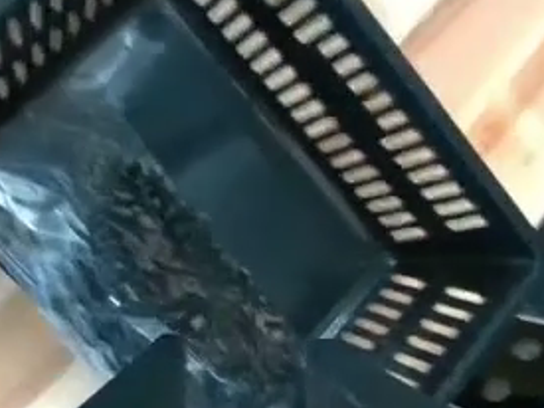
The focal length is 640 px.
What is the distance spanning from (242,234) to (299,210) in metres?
0.023

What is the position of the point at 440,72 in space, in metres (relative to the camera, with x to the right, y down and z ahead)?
(0.063, -0.050, 0.262)

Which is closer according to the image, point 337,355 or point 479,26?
point 337,355

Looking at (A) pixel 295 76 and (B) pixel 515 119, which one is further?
(B) pixel 515 119

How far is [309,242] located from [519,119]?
11.1cm

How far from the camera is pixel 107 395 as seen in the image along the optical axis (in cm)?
7.5

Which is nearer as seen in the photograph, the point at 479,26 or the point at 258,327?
the point at 258,327

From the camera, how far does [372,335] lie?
217 millimetres

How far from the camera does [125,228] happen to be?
0.637 feet

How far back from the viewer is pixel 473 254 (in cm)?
21.1

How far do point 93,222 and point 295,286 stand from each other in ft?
0.245

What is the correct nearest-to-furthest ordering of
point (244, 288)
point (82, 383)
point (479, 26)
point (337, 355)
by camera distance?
point (337, 355) < point (82, 383) < point (244, 288) < point (479, 26)

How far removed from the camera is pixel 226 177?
21.5 cm

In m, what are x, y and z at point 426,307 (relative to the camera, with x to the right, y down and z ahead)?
(0.049, 0.034, 0.213)

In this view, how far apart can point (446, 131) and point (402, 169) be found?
21 mm

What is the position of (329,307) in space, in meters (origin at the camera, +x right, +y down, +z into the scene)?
(0.020, 0.037, 0.231)

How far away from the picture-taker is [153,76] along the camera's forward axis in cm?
20.4

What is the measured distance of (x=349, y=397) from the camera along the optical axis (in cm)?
8.0

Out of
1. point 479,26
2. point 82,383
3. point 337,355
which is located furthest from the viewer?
point 479,26

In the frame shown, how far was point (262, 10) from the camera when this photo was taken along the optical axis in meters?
0.190

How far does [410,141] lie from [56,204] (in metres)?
0.105

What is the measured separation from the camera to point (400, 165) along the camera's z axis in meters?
0.203

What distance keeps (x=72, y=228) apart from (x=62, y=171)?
0.059ft
